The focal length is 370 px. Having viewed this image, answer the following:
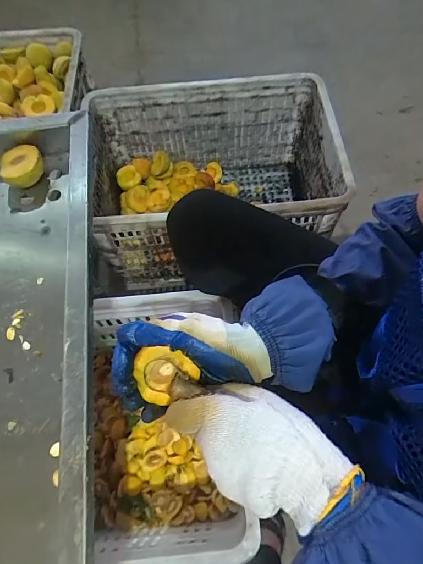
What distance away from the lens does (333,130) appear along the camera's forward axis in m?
0.716

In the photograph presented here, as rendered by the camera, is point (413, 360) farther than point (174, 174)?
No

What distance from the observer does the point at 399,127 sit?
104.9 centimetres

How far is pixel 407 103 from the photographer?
1.096 meters

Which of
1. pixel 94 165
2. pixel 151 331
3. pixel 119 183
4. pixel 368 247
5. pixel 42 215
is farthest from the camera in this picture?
pixel 119 183

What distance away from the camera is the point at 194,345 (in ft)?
1.046

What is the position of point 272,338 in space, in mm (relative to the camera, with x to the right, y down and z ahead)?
(54, 50, 326)

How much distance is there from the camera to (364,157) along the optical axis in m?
1.007

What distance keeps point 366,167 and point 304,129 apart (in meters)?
0.218

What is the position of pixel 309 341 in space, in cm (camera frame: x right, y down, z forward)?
(8.6, 5.2, 32.1)

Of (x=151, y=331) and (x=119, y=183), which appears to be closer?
(x=151, y=331)

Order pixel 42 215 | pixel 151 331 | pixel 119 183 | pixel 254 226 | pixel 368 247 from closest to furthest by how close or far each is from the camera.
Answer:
pixel 151 331
pixel 368 247
pixel 42 215
pixel 254 226
pixel 119 183

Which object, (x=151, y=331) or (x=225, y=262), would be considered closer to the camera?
(x=151, y=331)

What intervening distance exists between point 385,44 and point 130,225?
1098mm

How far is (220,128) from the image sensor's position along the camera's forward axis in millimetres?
904

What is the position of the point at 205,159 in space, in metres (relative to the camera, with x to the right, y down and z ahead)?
(-0.015, -0.333, 1.000)

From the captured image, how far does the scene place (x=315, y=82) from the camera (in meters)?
0.774

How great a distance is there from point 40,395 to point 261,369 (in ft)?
0.834

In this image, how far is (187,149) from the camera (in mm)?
959

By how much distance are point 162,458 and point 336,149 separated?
2.144 ft

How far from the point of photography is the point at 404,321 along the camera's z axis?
0.269m

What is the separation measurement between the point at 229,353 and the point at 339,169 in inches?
20.81

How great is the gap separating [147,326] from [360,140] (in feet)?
3.090
